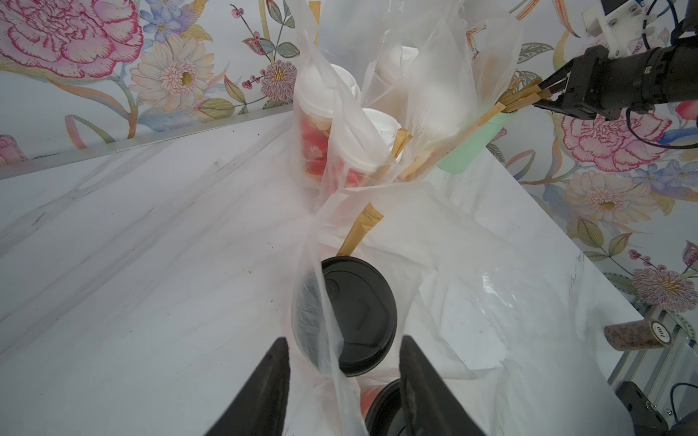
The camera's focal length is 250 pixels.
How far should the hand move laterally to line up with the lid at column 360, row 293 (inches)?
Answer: right by 0.5 in
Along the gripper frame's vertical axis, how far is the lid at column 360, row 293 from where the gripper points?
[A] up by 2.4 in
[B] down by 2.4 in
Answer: B
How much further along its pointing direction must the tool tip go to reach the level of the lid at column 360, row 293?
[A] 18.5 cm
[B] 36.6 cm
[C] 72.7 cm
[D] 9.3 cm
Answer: D
